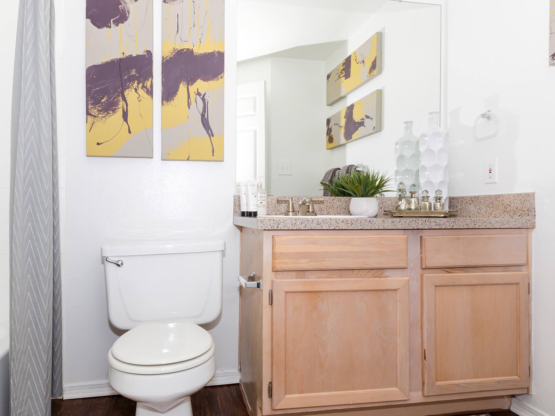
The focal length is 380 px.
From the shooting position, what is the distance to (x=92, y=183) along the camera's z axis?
1716 mm

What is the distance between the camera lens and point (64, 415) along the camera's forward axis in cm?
154

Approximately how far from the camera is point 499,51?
73.5 inches

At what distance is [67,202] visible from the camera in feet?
5.53

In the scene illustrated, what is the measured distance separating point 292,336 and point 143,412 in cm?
57

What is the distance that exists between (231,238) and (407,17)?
1.53 metres

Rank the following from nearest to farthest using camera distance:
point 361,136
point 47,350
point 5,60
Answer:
point 47,350 → point 5,60 → point 361,136

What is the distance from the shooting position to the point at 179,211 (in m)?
1.83

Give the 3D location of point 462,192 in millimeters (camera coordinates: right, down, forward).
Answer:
(940, -80, 2082)

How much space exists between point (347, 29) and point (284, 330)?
1585 millimetres

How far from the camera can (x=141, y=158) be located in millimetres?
1773

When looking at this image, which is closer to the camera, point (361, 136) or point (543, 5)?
point (543, 5)

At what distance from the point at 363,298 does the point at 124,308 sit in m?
0.96

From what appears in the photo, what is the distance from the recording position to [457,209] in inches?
82.6

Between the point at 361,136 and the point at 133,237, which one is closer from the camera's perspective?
the point at 133,237

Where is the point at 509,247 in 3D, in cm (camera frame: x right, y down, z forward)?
(94, 16, 168)

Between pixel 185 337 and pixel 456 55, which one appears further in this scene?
pixel 456 55

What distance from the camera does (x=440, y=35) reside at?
7.30ft

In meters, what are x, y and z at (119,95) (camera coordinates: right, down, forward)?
(-0.74, -0.52, 1.72)

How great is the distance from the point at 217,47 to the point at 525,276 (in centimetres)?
170

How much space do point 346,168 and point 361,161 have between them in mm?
94

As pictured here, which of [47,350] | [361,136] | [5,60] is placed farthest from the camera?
[361,136]

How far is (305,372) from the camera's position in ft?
4.67
